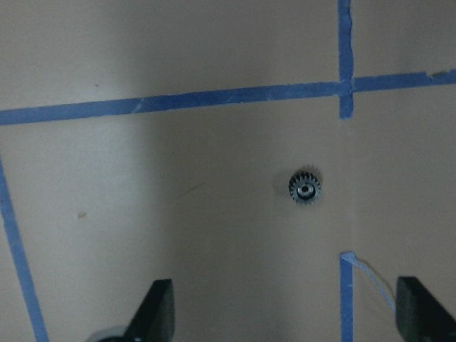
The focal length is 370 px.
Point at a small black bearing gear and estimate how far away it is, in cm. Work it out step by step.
Location: (305, 188)
Edge pixels: (305, 171), (305, 203)
Apparent size = 203 - 171 = 32 px
Actual size ≈ 2.4 cm
Distance from the camera = focal length · actual size / apparent size = 370 · 2.4 / 32 = 27.8 cm
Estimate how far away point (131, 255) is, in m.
0.273
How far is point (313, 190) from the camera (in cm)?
26.0
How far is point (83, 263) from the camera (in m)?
0.273
